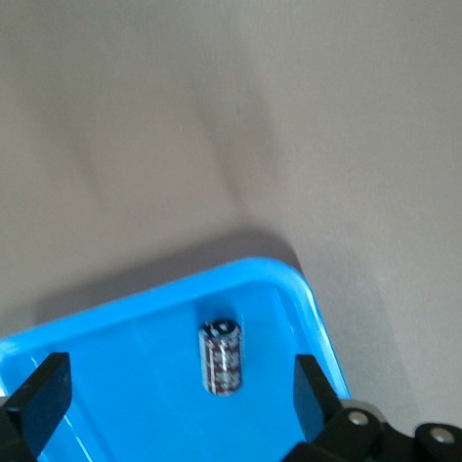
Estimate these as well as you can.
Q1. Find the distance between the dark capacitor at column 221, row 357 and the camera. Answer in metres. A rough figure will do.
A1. 0.26

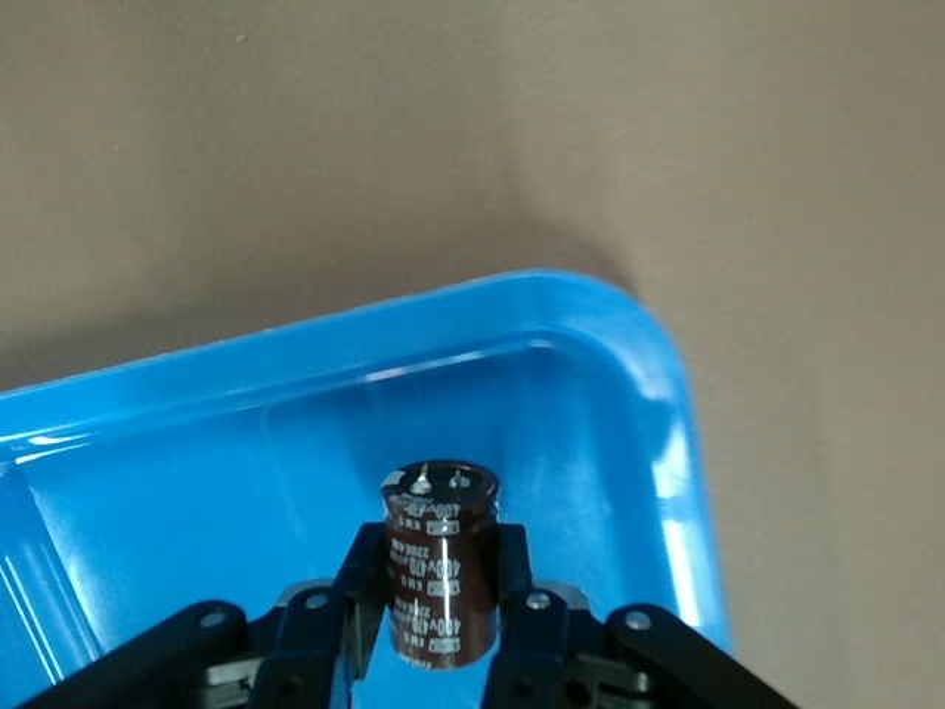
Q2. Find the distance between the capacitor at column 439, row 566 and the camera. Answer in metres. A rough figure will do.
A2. 0.13

